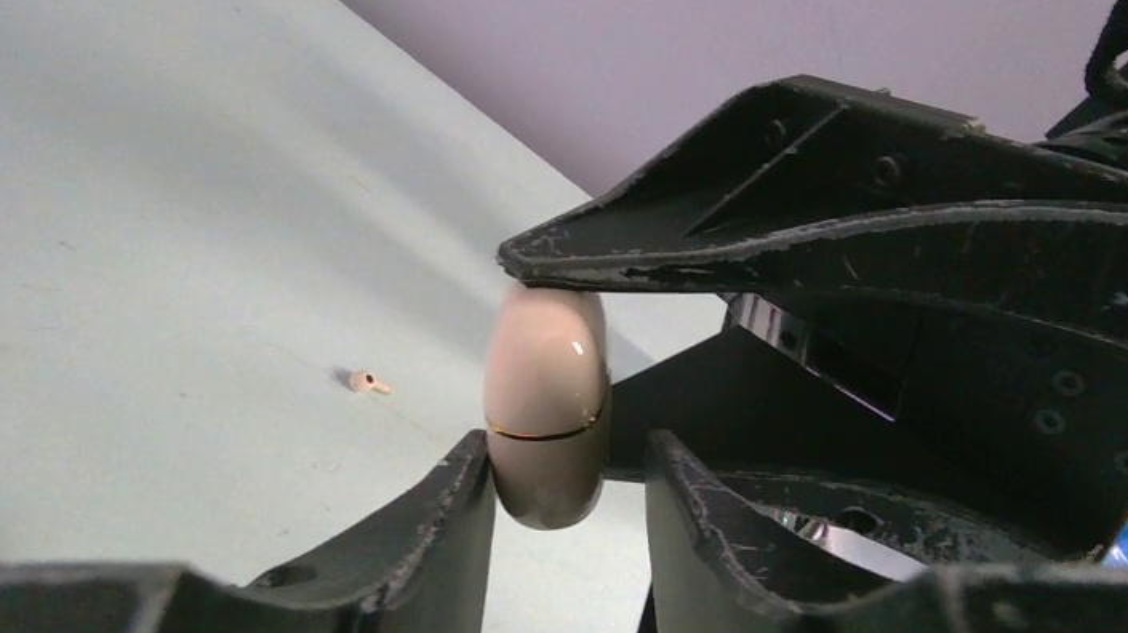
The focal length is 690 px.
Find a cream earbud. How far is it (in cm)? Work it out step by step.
Pixel: (544, 386)
Opposite edges: (542, 528), (550, 290)
Apparent size = sqrt((550 - 542)^2 + (528 - 290)^2) = 238 px
Real size ≈ 4.6 cm
Distance = focal length * real size / apparent size = 690 * 4.6 / 238 = 13.3 cm
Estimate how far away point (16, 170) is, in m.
0.45
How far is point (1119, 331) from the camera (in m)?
0.11
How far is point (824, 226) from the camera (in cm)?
12.5
